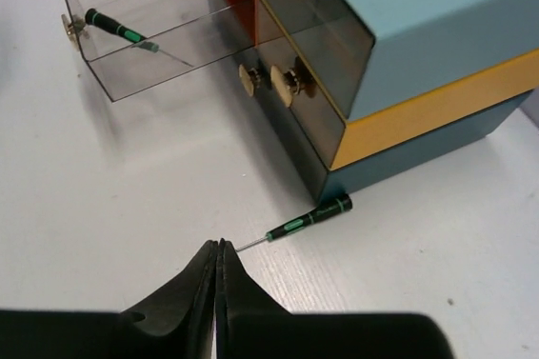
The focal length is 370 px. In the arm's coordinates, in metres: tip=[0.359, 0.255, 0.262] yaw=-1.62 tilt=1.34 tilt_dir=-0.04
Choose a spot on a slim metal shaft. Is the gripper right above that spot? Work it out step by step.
Slim metal shaft: at (258, 241)
Going straight down, the gripper lands at: (232, 333)
Offset right in the picture ~ 0.026 m
Offset up in the picture ~ 0.095 m
Picture right, in the arm's axes = (cos(yaw), sin(yaw)) = (cos(-1.62), sin(-1.62)) = (-0.049, -0.999)
Picture up, in the arm's axes = (-sin(yaw), cos(yaw)) = (0.999, -0.049)
Move = offset right * picture right + offset up * picture up = 0.026 * (-0.049, -0.999) + 0.095 * (0.999, -0.049) = (0.094, -0.031) m
New position = tip + move = (0.359, 0.255) + (0.094, -0.031) = (0.453, 0.224) m
Distance to move = sqrt(0.094**2 + (-0.031)**2) = 0.099 m
Lined up (within 0.02 m)? 0.099 >= 0.02, so no
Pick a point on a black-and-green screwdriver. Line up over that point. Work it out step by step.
Black-and-green screwdriver: at (341, 205)
Going straight down, the gripper lands at: (232, 333)
Offset right in the picture ~ 0.115 m
Offset up in the picture ~ 0.130 m
Picture right, in the arm's axes = (cos(yaw), sin(yaw)) = (cos(-1.62), sin(-1.62)) = (-0.049, -0.999)
Picture up, in the arm's axes = (-sin(yaw), cos(yaw)) = (0.999, -0.049)
Move = offset right * picture right + offset up * picture up = 0.115 * (-0.049, -0.999) + 0.130 * (0.999, -0.049) = (0.124, -0.121) m
New position = tip + move = (0.359, 0.255) + (0.124, -0.121) = (0.483, 0.134) m
Distance to move = sqrt(0.124**2 + (-0.121)**2) = 0.173 m
Lined up before the move (within 0.02 m)? 0.173 >= 0.02, so no
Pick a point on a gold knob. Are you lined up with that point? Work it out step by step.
Gold knob: at (249, 76)
Going straight down, the gripper lands at: (232, 333)
Offset right in the picture ~ 0.018 m
Offset up in the picture ~ 0.272 m
Picture right, in the arm's axes = (cos(yaw), sin(yaw)) = (cos(-1.62), sin(-1.62)) = (-0.049, -0.999)
Picture up, in the arm's axes = (-sin(yaw), cos(yaw)) = (0.999, -0.049)
Move = offset right * picture right + offset up * picture up = 0.018 * (-0.049, -0.999) + 0.272 * (0.999, -0.049) = (0.271, -0.031) m
New position = tip + move = (0.359, 0.255) + (0.271, -0.031) = (0.630, 0.224) m
Distance to move = sqrt(0.271**2 + (-0.031)**2) = 0.273 m
Lined up (within 0.02 m)? 0.273 >= 0.02, so no
